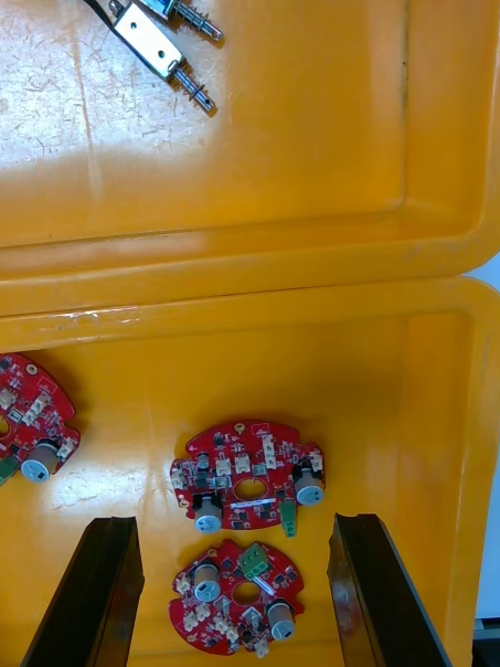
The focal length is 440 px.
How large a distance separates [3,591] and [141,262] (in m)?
0.278

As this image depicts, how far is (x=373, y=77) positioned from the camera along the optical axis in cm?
20.1

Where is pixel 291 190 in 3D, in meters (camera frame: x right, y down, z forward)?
(0.021, -0.071, 0.216)

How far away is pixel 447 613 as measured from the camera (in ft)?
0.762

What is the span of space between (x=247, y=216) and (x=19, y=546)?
26.1cm

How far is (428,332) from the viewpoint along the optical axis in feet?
0.711

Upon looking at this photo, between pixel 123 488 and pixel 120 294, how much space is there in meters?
0.157

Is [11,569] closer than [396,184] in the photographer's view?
No

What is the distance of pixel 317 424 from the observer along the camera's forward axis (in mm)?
261

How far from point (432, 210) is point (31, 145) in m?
0.191

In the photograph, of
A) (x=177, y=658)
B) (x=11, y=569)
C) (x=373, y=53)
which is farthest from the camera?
(x=177, y=658)

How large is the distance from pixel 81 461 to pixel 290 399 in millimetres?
133

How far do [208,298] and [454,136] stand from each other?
0.117m

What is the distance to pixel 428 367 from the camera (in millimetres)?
221

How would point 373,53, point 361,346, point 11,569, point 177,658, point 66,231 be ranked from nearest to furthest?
point 373,53 < point 66,231 < point 361,346 < point 11,569 < point 177,658

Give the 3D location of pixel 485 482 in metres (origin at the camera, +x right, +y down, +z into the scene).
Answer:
(0.109, 0.069, 0.203)

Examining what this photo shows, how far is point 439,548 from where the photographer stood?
230 millimetres

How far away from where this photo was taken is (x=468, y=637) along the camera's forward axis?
24.0cm

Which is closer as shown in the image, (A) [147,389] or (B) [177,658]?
(A) [147,389]

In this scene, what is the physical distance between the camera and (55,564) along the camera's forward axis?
29.2 centimetres

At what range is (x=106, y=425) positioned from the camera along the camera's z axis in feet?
0.839

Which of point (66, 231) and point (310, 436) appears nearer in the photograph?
point (66, 231)

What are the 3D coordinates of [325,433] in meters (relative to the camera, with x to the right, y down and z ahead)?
(0.045, 0.060, 0.263)
